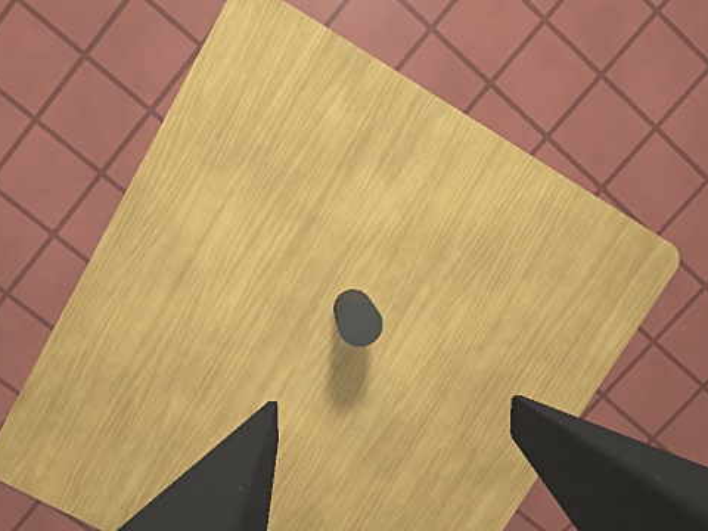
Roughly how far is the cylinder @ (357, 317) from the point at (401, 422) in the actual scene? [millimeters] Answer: 110 mm.
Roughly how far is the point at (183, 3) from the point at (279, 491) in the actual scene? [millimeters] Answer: 351 mm.
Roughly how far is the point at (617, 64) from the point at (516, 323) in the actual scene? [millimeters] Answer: 192 mm.
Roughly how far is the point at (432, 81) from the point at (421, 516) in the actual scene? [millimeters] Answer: 321 mm.
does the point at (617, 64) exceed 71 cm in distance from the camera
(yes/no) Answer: No.
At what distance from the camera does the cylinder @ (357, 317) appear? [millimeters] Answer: 268 mm.
